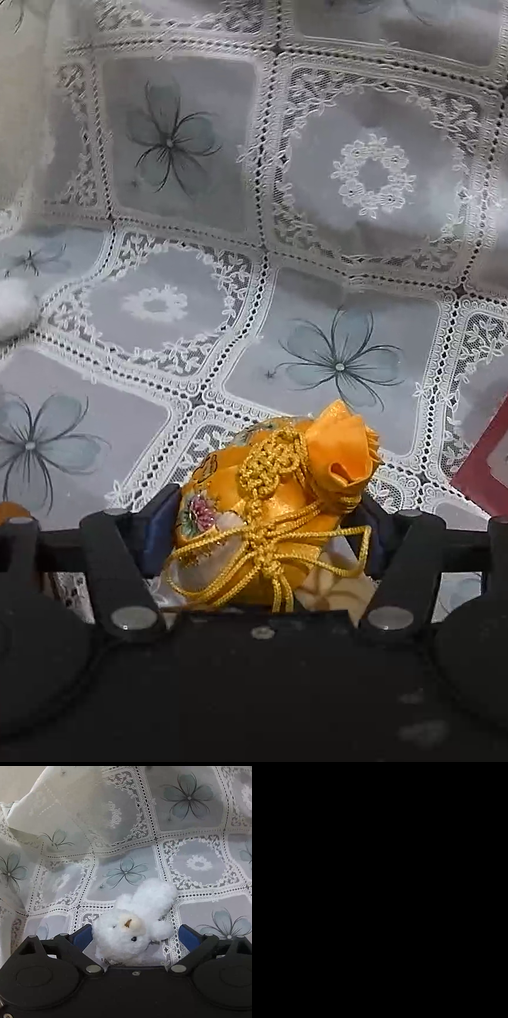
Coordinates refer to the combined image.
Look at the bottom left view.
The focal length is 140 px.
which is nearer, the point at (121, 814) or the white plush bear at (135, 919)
The white plush bear at (135, 919) is the nearer one.
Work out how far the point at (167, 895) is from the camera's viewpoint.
Roughly 5.9 in.
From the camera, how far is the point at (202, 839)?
The camera is 8.4 in from the point at (202, 839).
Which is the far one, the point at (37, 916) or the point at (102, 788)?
The point at (37, 916) is the more distant one.
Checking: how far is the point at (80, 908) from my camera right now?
7.7 in or so.
